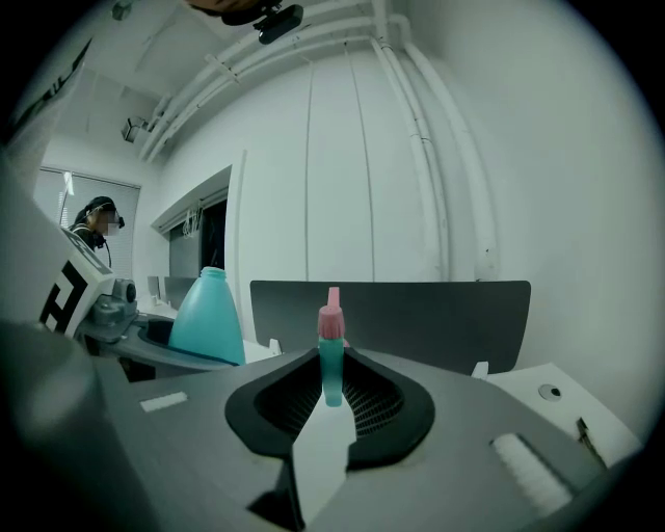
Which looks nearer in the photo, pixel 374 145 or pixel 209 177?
pixel 374 145

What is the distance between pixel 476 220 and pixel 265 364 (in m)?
0.686

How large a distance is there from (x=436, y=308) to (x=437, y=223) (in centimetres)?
30.8

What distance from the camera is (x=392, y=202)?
58.4 cm

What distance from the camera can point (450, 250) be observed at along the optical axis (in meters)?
0.502

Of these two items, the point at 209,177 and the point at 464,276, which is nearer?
the point at 464,276

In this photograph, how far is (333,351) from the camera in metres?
0.096

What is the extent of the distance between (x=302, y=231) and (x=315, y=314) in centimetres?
42.2

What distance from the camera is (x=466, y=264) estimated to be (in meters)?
0.485

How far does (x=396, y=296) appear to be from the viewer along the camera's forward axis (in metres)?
0.333

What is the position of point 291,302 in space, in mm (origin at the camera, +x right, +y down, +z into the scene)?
(-120, 103, 436)

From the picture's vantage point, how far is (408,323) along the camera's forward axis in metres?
0.326

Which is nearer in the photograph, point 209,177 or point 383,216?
point 383,216

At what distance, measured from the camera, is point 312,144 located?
679 millimetres

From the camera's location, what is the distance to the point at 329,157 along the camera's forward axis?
2.151ft

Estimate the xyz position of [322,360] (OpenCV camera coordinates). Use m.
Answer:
(-0.007, 0.063, 0.098)

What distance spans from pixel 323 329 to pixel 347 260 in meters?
0.559

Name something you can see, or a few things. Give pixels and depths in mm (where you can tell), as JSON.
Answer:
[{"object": "bottle", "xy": [208, 317], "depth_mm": 115}, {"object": "person", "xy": [100, 217]}]
